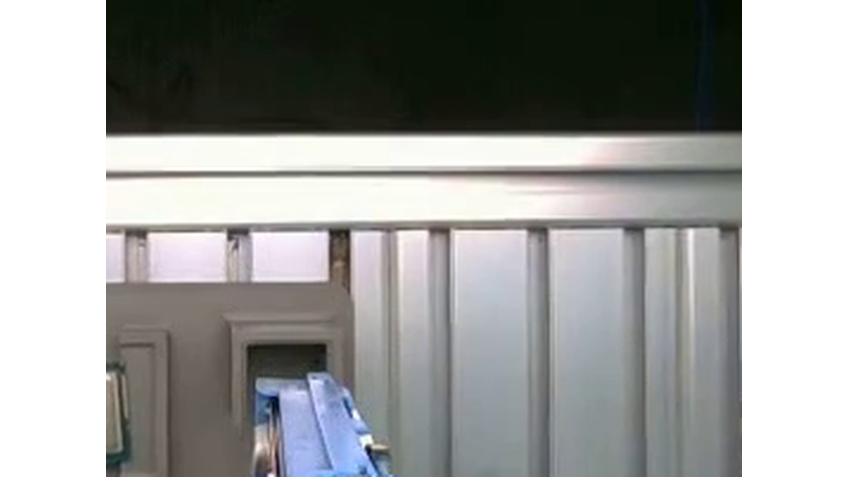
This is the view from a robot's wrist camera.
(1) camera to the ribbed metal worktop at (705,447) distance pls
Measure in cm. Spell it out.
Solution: forty centimetres
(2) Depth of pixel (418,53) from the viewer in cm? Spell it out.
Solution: one hundred twenty-four centimetres
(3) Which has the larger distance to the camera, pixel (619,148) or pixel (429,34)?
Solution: pixel (429,34)
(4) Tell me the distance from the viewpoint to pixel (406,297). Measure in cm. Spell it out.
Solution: thirty-eight centimetres
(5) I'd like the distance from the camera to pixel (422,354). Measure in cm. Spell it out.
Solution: thirty-eight centimetres
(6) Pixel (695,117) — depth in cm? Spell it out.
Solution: one hundred thirty-two centimetres
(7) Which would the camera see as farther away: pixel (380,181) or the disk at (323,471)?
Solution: pixel (380,181)
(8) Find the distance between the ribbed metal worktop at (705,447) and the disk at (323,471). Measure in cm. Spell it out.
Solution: twenty-eight centimetres
